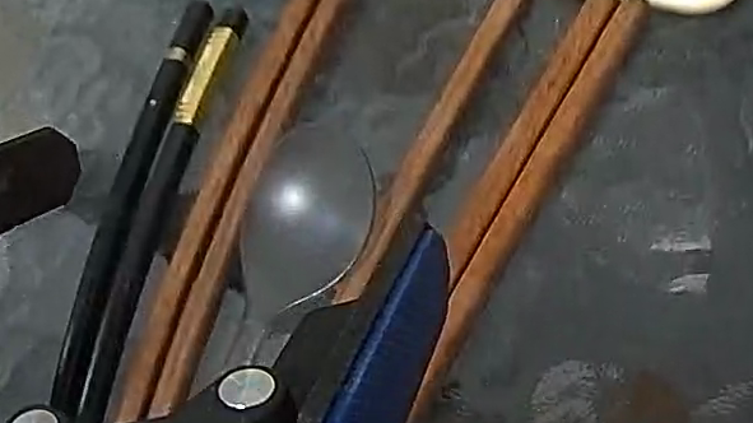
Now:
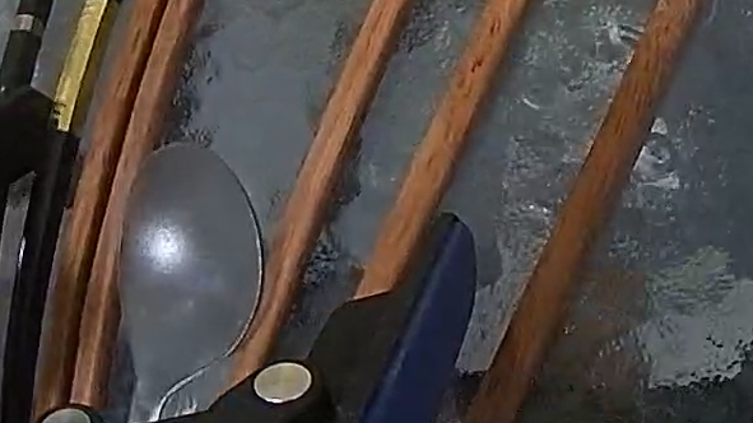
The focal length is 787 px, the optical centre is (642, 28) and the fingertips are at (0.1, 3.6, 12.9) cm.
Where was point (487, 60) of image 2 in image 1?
[552, 105]
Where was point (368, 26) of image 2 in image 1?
[456, 77]
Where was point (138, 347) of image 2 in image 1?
[254, 333]
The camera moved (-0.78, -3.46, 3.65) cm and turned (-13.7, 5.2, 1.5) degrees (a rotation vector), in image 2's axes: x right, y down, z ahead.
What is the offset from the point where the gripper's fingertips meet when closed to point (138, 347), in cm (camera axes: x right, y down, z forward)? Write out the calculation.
Same point in image 1: (254, 333)
Lens distortion: too large to triangulate
Estimated depth ≈ 11.2 cm
Right of the camera ≈ -9.1 cm
Down from the camera ≈ 5.8 cm
Offset = (right, down, depth) - fingertips = (-9.1, 5.8, 11.2) - (0.1, 3.6, 12.9) = (-9.2, 2.2, -1.7) cm
If I closed now, would that point be between the fingertips? no
